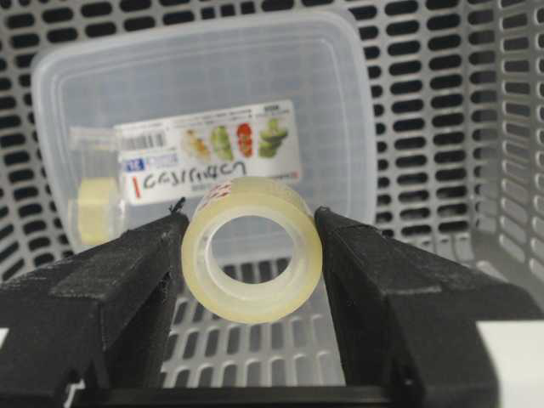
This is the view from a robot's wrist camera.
> Note to self: check how much farther the surface at (466, 201) is from the camera than the surface at (354, 178). Reply in plain English.
Close to 69 mm.
> Tell me the distance from the viewpoint to the surface at (359, 166). Reply in plain English.
That's 345 mm.
> If you stretched a string from the surface at (354, 178) straight to the surface at (281, 245), how long would it be? Reply in plain English.
It comes to 66 mm.
> Find the distance between the surface at (79, 181) and the camera. Reply in plain English.
That's 342 mm.
> Tell me if the surface at (218, 250) is nearer to the camera than 200 mm.
No
> What's the distance to the surface at (281, 245) from the camera position? Reply in plain English.
It's about 367 mm away.
> So how far away from us is the surface at (257, 123) in this picture? Reply in plain English.
The camera is 339 mm from the surface at (257, 123).
